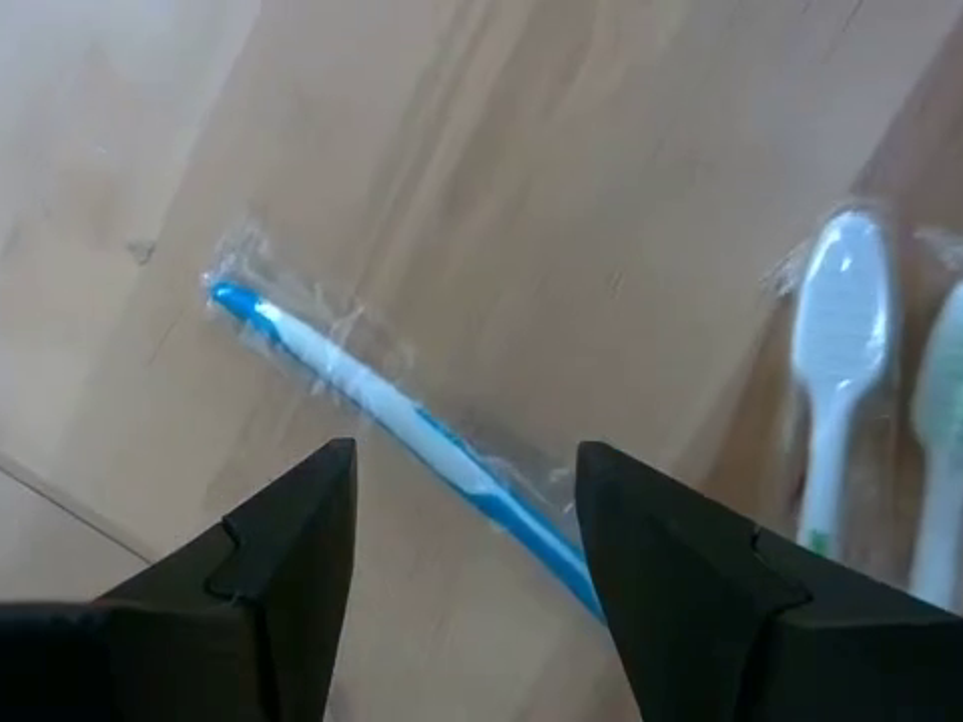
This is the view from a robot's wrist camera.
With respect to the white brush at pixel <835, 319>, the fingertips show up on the left side of the frame.
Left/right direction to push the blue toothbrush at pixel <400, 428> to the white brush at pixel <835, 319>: right.
